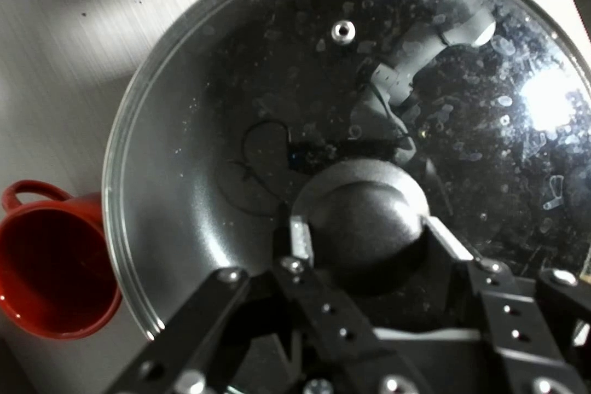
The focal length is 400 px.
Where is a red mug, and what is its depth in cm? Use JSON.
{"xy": [54, 268], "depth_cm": 30.9}
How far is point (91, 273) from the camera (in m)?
0.329
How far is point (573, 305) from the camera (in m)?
0.109
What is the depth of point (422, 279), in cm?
16.9
